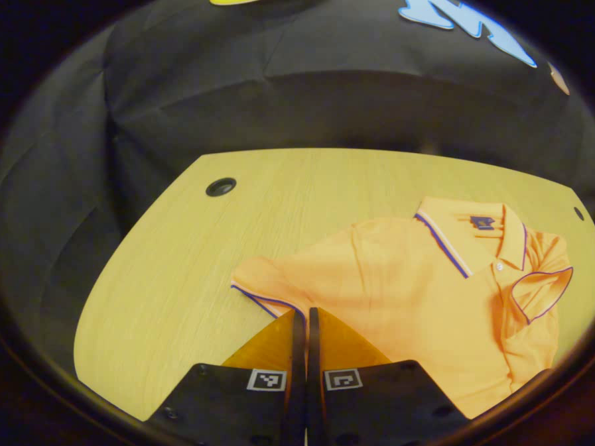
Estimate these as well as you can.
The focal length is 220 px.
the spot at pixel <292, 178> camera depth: 361 mm.
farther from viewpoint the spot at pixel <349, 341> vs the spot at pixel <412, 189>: The spot at pixel <412, 189>.
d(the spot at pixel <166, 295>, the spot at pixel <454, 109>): 626 mm.
